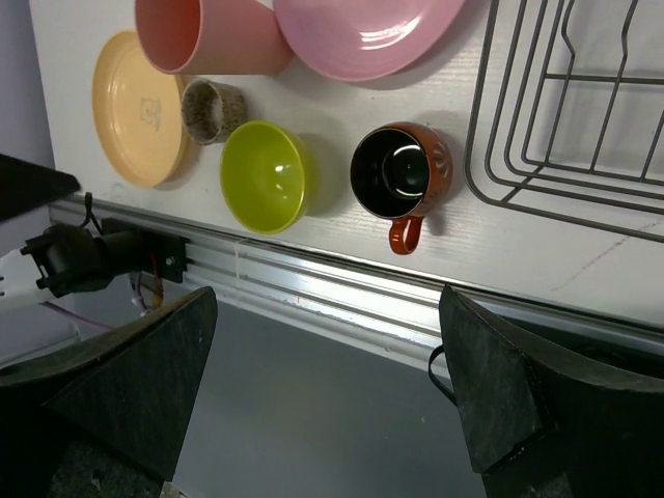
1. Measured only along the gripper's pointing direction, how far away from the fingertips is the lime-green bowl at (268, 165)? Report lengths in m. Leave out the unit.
0.271
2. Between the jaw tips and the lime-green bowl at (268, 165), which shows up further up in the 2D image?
the lime-green bowl at (268, 165)
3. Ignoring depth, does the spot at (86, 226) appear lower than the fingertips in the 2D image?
no
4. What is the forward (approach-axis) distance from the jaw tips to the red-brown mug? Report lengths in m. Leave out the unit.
0.203
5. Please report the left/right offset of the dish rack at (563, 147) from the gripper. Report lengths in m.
right: 0.175
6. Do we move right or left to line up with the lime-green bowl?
left
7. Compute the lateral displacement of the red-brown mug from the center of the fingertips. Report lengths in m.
right: 0.058
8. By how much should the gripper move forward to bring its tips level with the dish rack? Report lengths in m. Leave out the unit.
0.177
